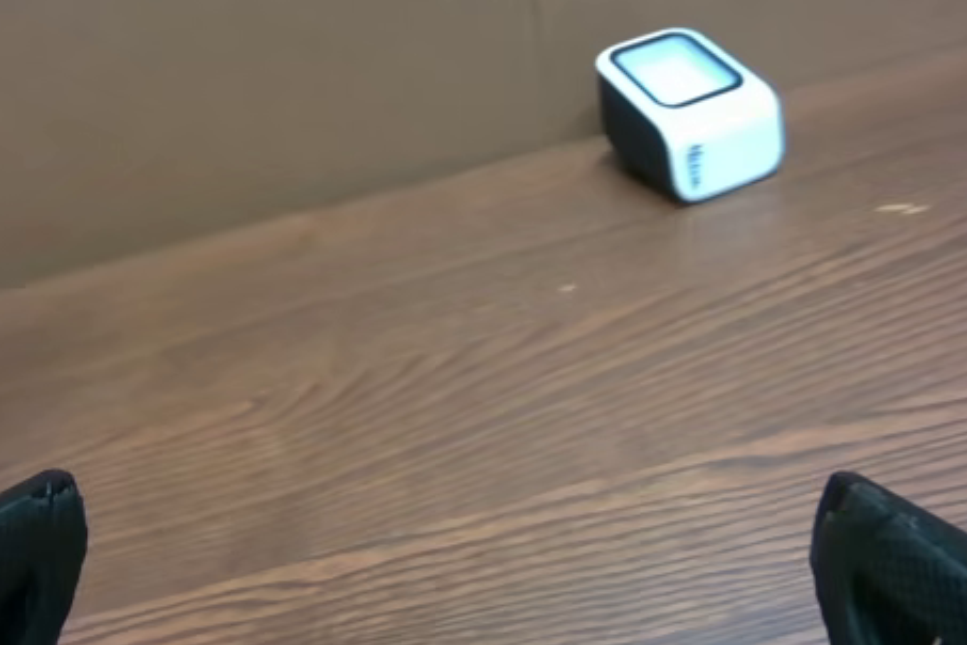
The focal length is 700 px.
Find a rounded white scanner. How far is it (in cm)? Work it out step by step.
Position in the image: (688, 105)
Edges: (612, 138), (770, 86)
Size in pixels = sqrt((770 - 612)^2 + (138 - 86)^2) = 166 px
Real size ≈ 11.4 cm
Distance from the camera = focal length * real size / size in pixels = 700 * 11.4 / 166 = 48.1 cm
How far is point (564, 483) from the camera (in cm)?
30.5
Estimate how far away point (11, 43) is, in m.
0.559
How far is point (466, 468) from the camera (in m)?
0.324
